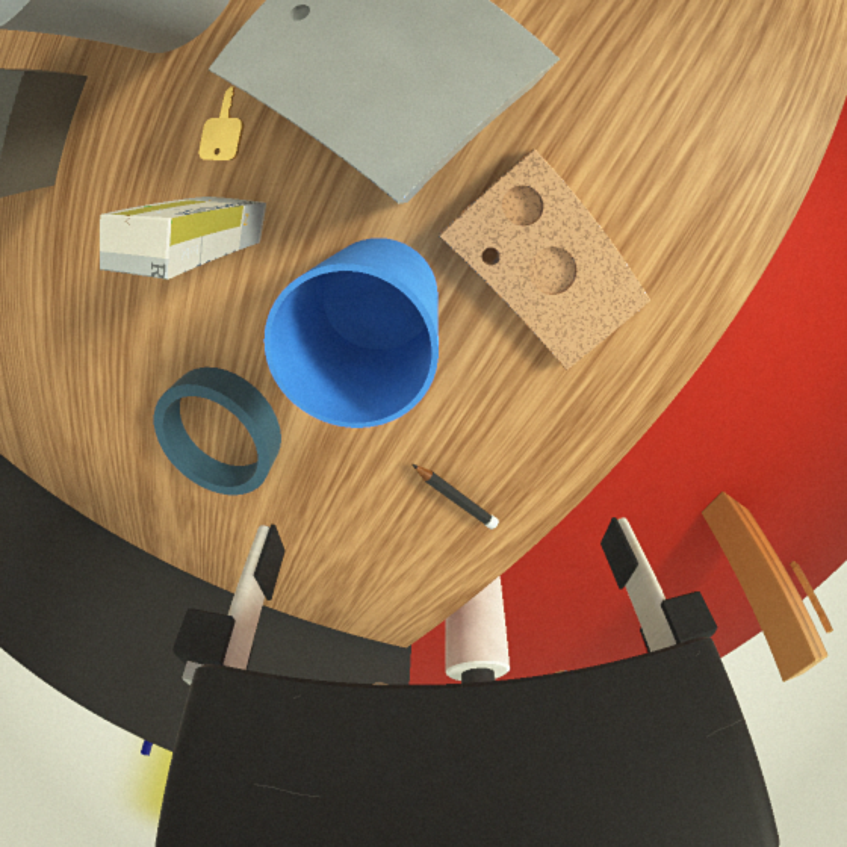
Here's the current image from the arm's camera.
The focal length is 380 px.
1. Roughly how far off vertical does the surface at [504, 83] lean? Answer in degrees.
90
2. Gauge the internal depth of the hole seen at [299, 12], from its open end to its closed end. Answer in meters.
0.003
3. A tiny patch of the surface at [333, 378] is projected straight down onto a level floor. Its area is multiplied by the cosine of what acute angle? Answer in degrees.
90
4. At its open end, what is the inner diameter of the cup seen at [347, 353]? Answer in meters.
0.059
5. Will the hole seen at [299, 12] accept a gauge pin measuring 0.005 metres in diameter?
Yes.
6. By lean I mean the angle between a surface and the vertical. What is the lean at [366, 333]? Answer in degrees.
90
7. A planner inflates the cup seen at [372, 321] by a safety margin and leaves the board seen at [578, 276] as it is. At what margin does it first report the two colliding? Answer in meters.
0.014
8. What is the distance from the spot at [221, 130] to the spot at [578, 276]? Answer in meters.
0.205
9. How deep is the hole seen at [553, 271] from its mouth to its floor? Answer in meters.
0.004
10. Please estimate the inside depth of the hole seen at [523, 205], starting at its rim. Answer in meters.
0.005
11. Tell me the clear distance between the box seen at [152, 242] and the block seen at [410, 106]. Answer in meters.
0.046
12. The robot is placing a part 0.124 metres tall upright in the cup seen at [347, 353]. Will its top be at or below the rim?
No.
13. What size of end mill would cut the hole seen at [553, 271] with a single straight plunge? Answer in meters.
0.026
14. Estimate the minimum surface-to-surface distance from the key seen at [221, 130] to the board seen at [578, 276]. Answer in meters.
0.118
